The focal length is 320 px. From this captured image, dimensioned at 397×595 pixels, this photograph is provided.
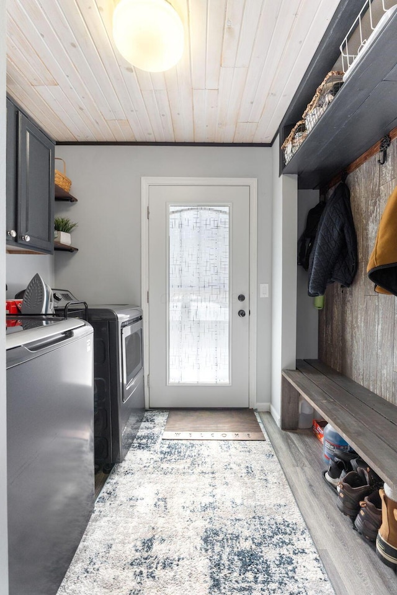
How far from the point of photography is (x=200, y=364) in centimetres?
278

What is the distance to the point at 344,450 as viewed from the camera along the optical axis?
1801 millimetres

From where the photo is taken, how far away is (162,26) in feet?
4.47

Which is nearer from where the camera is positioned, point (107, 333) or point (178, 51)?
point (178, 51)

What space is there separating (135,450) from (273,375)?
4.09 feet

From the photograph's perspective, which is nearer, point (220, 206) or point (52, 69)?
point (52, 69)

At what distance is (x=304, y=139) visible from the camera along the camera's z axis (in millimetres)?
1868

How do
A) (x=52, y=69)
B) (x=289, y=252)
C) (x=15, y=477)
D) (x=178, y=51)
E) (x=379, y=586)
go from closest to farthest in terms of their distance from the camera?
(x=15, y=477) → (x=379, y=586) → (x=178, y=51) → (x=52, y=69) → (x=289, y=252)

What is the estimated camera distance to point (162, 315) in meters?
2.75

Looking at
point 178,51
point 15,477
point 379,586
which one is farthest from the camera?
point 178,51

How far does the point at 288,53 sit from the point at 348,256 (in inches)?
46.9

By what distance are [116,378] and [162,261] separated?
1171mm

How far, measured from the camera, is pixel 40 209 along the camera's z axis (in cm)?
170

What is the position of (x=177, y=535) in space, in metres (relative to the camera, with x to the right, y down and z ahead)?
(-0.09, 1.03, 1.38)

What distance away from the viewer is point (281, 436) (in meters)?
2.29

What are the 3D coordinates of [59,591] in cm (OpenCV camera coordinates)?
(-49, 104, 113)

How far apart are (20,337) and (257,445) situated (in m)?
1.78

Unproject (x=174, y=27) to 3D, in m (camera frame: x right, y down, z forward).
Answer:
(-0.10, -1.17, 1.38)

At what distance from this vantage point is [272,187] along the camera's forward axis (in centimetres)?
271

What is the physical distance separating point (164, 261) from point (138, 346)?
2.49 ft

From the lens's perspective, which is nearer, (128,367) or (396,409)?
(396,409)

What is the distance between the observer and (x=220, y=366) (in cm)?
278

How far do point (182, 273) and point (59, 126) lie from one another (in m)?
1.47
